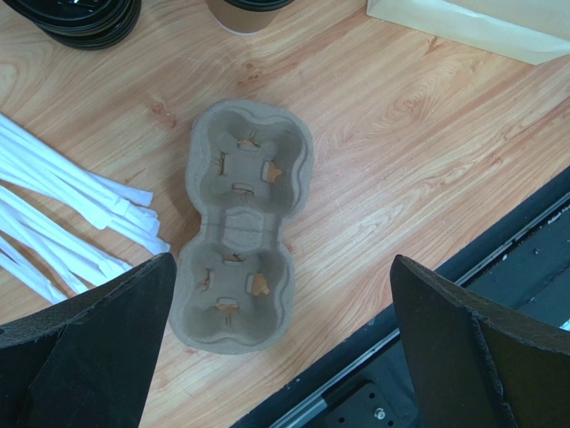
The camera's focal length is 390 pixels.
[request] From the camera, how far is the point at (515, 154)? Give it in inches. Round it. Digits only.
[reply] 17
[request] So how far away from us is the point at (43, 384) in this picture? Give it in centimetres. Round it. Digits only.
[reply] 7
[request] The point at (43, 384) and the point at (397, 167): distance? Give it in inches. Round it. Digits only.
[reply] 15
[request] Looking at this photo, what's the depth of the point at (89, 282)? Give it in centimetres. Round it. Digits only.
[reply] 34
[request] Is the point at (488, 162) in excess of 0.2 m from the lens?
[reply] Yes
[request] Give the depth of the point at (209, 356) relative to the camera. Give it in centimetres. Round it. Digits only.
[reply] 37
